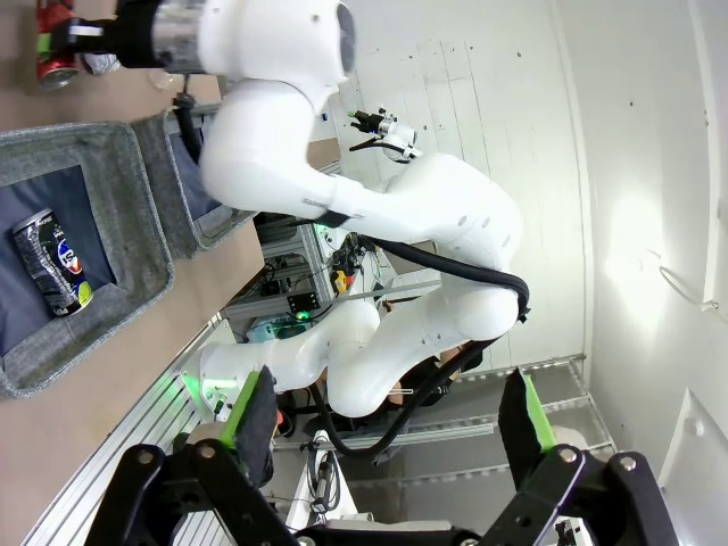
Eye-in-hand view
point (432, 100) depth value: 3.10 m.
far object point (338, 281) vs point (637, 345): Point (637, 345).
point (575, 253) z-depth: 3.32 m.
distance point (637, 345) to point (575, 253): 1.05 m.
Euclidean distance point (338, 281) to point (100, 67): 1.67 m.
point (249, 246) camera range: 0.90 m.
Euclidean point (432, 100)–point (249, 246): 2.71 m.
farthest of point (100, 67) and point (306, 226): Point (306, 226).
